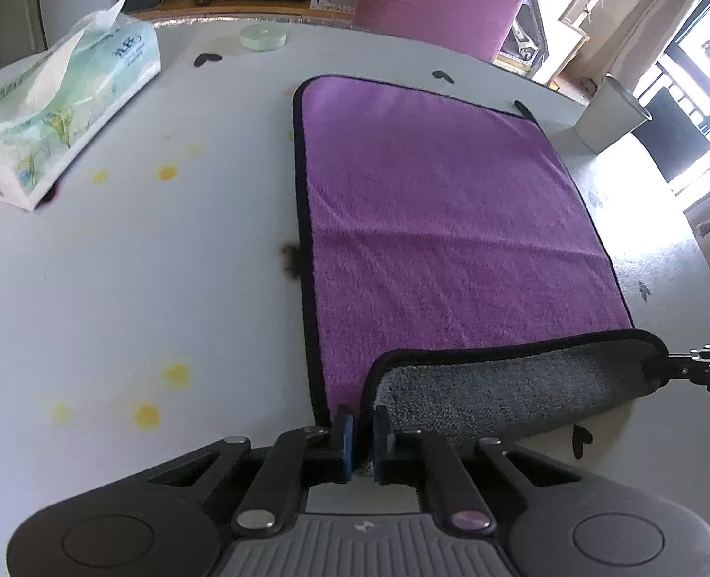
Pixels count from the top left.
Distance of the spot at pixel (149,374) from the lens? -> Depth: 156 mm.
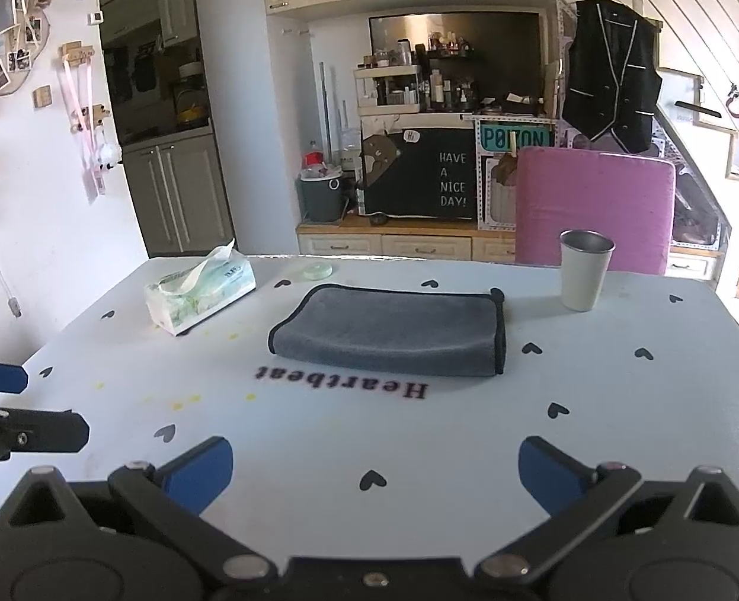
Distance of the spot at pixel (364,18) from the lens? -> Depth: 2181 mm.
